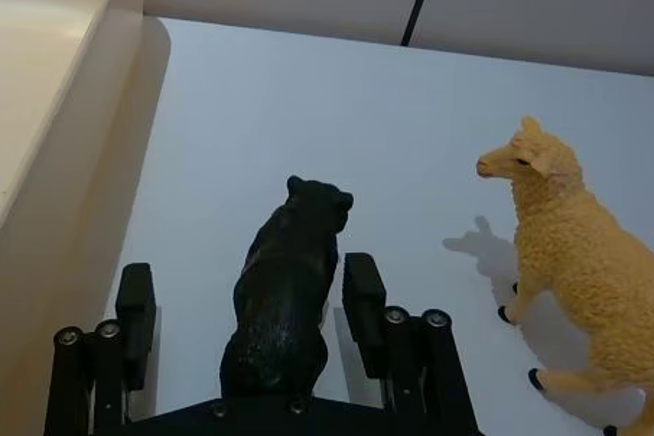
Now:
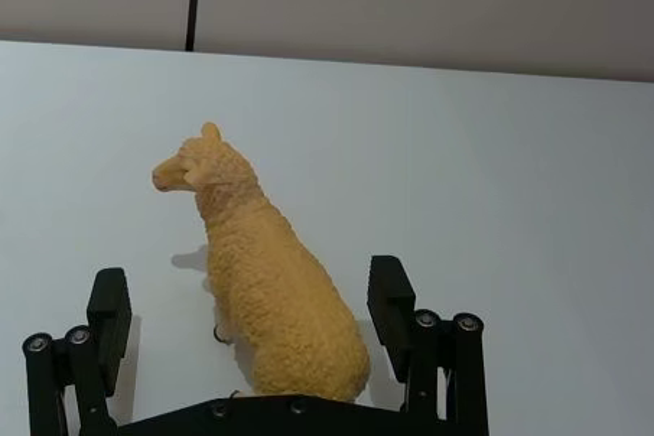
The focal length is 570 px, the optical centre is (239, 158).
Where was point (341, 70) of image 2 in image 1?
[559, 73]
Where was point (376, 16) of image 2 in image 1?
[600, 22]
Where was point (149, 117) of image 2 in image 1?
[387, 108]
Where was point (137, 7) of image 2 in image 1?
[367, 2]
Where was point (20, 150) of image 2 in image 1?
[280, 130]
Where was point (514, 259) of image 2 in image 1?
out of view
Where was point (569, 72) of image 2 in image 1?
out of view
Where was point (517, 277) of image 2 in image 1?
out of view
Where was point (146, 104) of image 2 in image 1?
[382, 95]
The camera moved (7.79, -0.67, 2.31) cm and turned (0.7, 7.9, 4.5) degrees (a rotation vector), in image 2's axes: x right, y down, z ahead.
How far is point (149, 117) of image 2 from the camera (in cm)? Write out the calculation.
In image 1: (387, 108)
Lens distortion: small
Without the rotation = (387, 108) rotated by (-0.7, -7.9, -4.5) degrees = (302, 108)
Shift in x = 302 - 149 = 153 px
Pixels from centre = 302 - 239 = 63 px
Depth = (focal length × move right - pixels from centre × move ahead) / shift = (570 × 7.79 - 63 × 2.31) / 153 = (4440.3 - 145.53) / 153 = 4294.77 / 153 = 28.1 cm
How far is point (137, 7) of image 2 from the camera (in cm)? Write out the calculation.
In image 1: (367, 2)
Lens distortion: small
Without the rotation = (367, 2) rotated by (-0.7, -7.9, -4.5) degrees = (274, 6)
Shift in x = 274 - 137 = 137 px
Pixels from centre = 274 - 239 = 35 px
Depth = (focal length × move right - pixels from centre × move ahead) / shift = (570 × 7.79 - 35 × 2.31) / 137 = (4440.3 - 80.85) / 137 = 4359.45 / 137 = 31.8 cm
